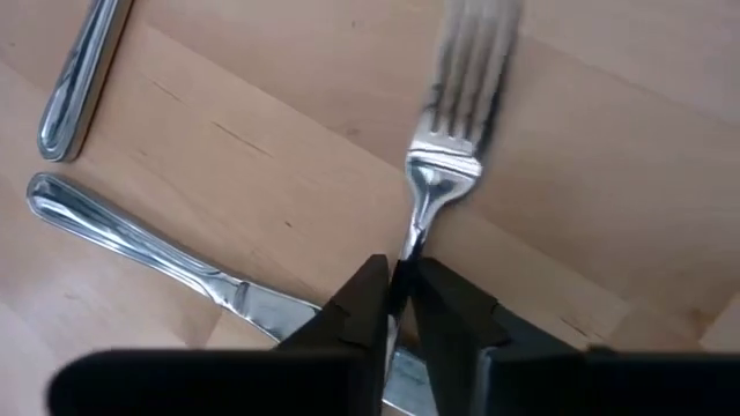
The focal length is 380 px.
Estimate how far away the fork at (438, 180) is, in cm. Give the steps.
Actual size: about 1.7 cm
Edge pixels: (405, 172), (472, 189)
Size in pixels = sqrt((472 - 405)^2 + (189 - 172)^2) = 69 px
Distance = focal length * actual size / size in pixels = 380 * 1.7 / 69 = 9.4 cm
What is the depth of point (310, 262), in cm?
10.5
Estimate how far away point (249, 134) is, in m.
0.113
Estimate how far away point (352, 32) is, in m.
0.102
